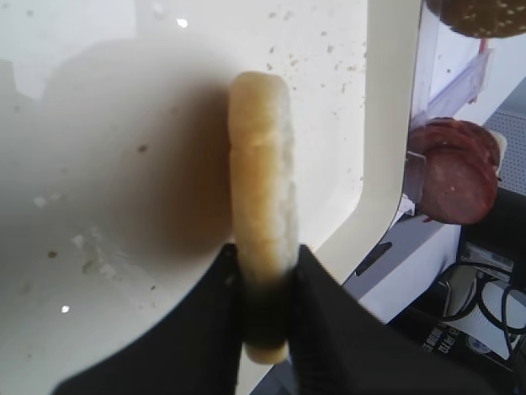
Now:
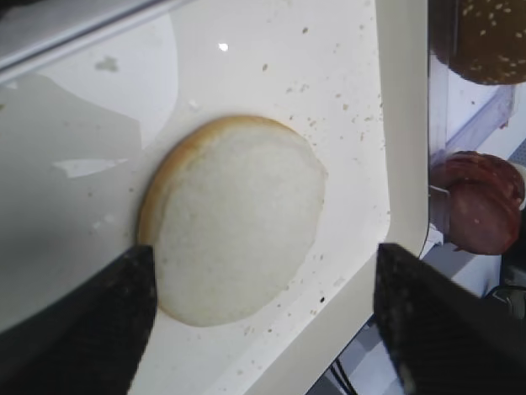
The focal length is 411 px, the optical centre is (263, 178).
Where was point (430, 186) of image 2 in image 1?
[408, 152]
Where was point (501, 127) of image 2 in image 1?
[469, 102]
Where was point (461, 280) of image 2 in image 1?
[421, 255]
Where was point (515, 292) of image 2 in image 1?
[469, 270]
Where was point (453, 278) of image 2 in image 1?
[411, 256]
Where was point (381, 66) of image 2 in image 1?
[369, 7]
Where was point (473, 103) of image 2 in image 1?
[449, 71]
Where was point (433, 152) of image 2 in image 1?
[414, 112]
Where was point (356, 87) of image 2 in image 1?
[342, 27]
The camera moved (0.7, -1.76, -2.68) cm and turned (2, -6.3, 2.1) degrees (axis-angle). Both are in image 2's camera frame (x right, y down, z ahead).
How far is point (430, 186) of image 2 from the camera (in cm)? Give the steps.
In image 1: (408, 152)
Lens distortion: small
Without the rotation = (408, 152) rotated by (-2, 6.3, -2.1) degrees = (460, 159)
Disparity in x = 460 − 430 = 30 px
Pixels from centre = 460 − 263 = 197 px
Depth = (focal length × move right − pixels from centre × move ahead) ÷ disparity = (411 × 0.7 − 197 × (-2.68)) ÷ 30 = (287.7 − (-527.96)) ÷ 30 = 815.66 ÷ 30 = 27.2 cm
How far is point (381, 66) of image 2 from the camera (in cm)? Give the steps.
In image 1: (369, 7)
Lens distortion: small
Without the rotation = (369, 7) rotated by (-2, 6.3, -2.1) degrees = (411, 13)
Disparity in y = 13 − 66 = -53 px
Pixels from centre = 13 − 178 = -165 px
Depth = (focal length × move down − pixels from centre × move ahead) ÷ disparity = (411 × (-1.76) − (-165) × (-2.68)) ÷ (-53) = (-723.36 − 442.2) ÷ (-53) = -1165.56 ÷ (-53) = 22.0 cm
